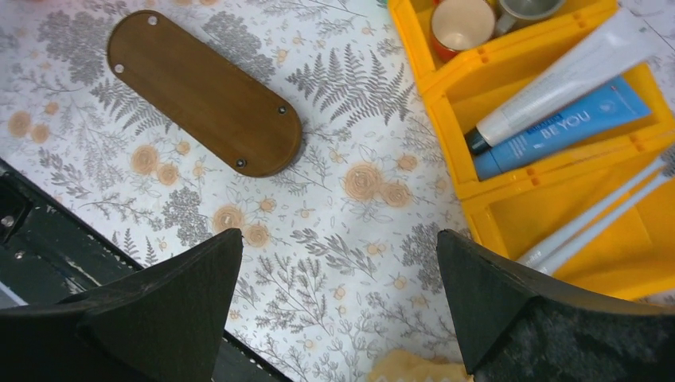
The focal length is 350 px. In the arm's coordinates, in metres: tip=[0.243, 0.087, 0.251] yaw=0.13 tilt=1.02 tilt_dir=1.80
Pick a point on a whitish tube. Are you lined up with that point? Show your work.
Whitish tube: at (617, 45)
Going straight down, the gripper lands at: (377, 239)
Offset right in the picture ≈ 0.217 m
Offset up in the picture ≈ 0.165 m
Picture right, in the arm's axes = (cos(yaw), sin(yaw)) = (cos(0.13), sin(0.13)) = (0.992, 0.130)
Picture up, in the arm's axes = (-sin(yaw), cos(yaw)) = (-0.130, 0.992)
Move = offset right · picture right + offset up · picture up = 0.217 · (0.992, 0.130) + 0.165 · (-0.130, 0.992) = (0.194, 0.192) m
New position = tip + move = (0.243, 0.087) + (0.194, 0.192) = (0.437, 0.279) m
Distance to move = √(0.194² + 0.192²) = 0.273 m
Lined up (within 0.02 m)? 0.273 ≥ 0.02, so no
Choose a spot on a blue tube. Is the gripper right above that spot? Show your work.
Blue tube: at (610, 107)
Going straight down, the gripper lands at: (377, 239)
Offset right in the picture ≈ 0.217 m
Offset up in the picture ≈ 0.117 m
Picture right, in the arm's axes = (cos(yaw), sin(yaw)) = (cos(0.13), sin(0.13)) = (0.992, 0.130)
Picture up, in the arm's axes = (-sin(yaw), cos(yaw)) = (-0.130, 0.992)
Move = offset right · picture right + offset up · picture up = 0.217 · (0.992, 0.130) + 0.117 · (-0.130, 0.992) = (0.200, 0.144) m
New position = tip + move = (0.243, 0.087) + (0.200, 0.144) = (0.443, 0.231) m
Distance to move = √(0.200² + 0.144²) = 0.246 m
Lined up (within 0.02 m)? 0.246 ≥ 0.02, so no
